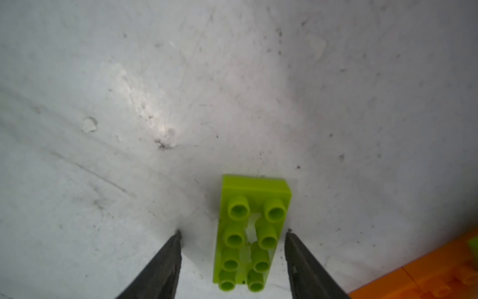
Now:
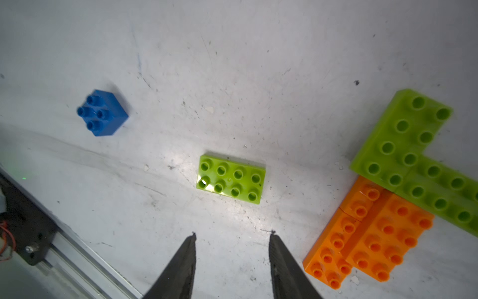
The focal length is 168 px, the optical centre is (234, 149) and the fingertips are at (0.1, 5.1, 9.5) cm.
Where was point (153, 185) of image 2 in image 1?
[104, 168]
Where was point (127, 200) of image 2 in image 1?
[23, 181]
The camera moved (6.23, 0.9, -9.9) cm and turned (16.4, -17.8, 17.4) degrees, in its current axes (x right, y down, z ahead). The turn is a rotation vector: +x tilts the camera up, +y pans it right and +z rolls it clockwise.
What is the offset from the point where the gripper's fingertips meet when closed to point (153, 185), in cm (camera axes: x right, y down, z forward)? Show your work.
Match in image 1: (104, 168)
Lens distortion: small
Corrected for the turn = (104, 168) rotated by (-16.4, 17.8, -17.4) degrees = (182, 241)
Parallax in y = 241 - 185 = 56 px
Pixels from centre = 241 - 149 = 92 px
Depth = (focal length * move down - pixels from centre * move ahead) / parallax = (168 * 0.9 - 92 * (-9.9)) / 56 = (151.2 - (-910.8)) / 56 = 1062 / 56 = 19.0 cm
Right of the camera: about -9.1 cm
Down from the camera: about 3.7 cm
From the fingertips = (right, down, depth) - fingertips = (-9.1, 3.7, 19.0) - (0.1, 5.1, 9.5) = (-9.2, -1.4, 9.5) cm
Between the fingers? no
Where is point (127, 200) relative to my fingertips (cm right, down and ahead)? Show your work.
Match in image 1: (23, 181)
Lens distortion: small
Corrected for the turn = (23, 181) rotated by (-16.4, 17.8, -17.4) degrees = (126, 267)
Parallax in y = 267 - 200 = 67 px
Pixels from centre = 267 - 149 = 118 px
Depth = (focal length * move down - pixels from centre * move ahead) / parallax = (168 * 0.9 - 118 * (-9.9)) / 67 = (151.2 - (-1168.2)) / 67 = 1319.4 / 67 = 19.7 cm
Right of the camera: about -12.5 cm
Down from the camera: about 5.5 cm
From the fingertips = (right, down, depth) - fingertips = (-12.5, 5.5, 19.7) - (0.1, 5.1, 9.5) = (-12.6, 0.4, 10.2) cm
Between the fingers? no
